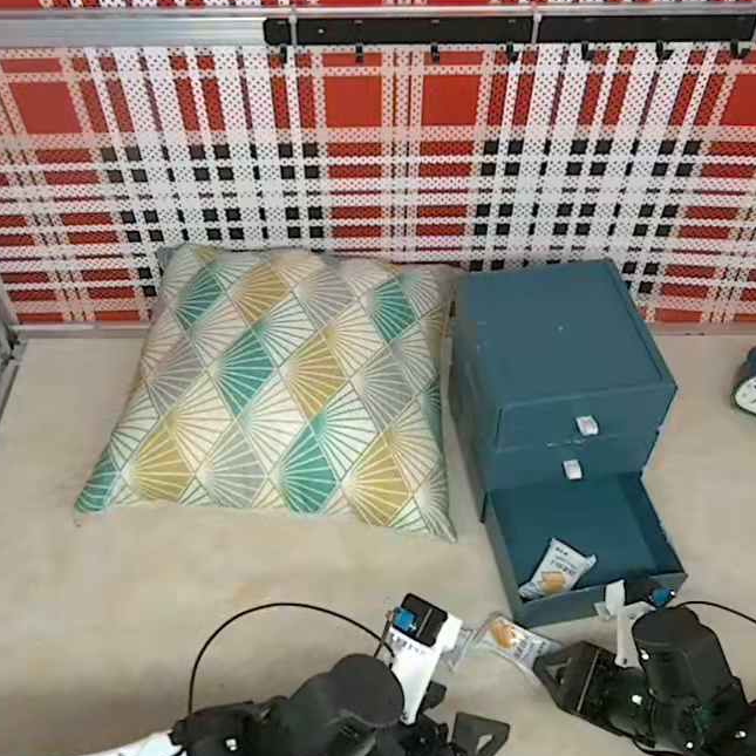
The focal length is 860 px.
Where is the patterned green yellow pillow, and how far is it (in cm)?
(277, 382), 96.2 cm
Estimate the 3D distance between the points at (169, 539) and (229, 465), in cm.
15.0
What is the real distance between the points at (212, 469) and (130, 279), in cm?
43.2
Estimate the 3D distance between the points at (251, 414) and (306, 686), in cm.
42.4
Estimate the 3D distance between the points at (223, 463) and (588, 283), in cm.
45.8
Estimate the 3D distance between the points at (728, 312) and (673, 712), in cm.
74.6
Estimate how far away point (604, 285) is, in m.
0.971
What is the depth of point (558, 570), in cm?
97.0
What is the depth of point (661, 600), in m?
0.818
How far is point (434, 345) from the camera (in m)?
1.093
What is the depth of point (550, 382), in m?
0.881
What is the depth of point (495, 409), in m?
0.863
